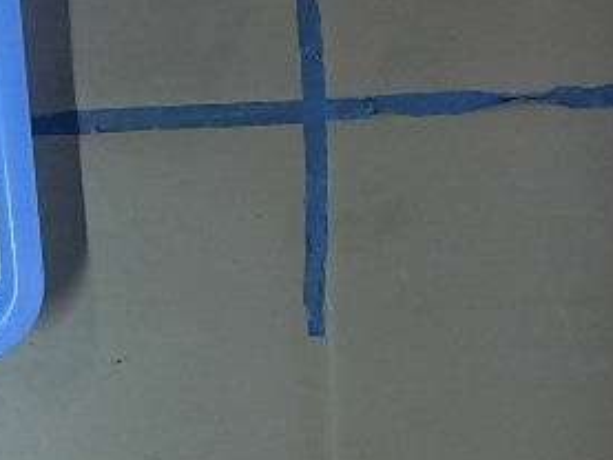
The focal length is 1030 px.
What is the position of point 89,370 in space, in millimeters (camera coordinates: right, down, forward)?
(-99, 64, 465)

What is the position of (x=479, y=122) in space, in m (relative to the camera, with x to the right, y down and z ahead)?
(0.075, -0.046, 0.459)

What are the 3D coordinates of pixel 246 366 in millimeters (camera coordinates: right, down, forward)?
(-27, 62, 468)

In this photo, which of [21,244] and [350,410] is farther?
[350,410]

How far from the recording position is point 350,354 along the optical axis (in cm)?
47.0

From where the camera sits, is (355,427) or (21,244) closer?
(21,244)

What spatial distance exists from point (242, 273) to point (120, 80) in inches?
3.92

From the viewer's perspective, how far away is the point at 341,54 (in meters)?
0.45

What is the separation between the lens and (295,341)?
468mm

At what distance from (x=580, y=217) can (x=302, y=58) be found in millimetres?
142

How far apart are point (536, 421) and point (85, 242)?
223mm

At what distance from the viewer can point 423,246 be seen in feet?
1.52

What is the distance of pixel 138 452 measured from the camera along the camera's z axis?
0.47m

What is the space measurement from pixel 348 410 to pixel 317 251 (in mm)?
76

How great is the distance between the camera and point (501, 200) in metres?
0.46

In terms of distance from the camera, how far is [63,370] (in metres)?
0.46

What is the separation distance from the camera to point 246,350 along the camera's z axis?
0.47 metres

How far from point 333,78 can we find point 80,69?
10.9cm

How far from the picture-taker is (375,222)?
1.516 ft

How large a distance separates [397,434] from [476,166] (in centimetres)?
12.8
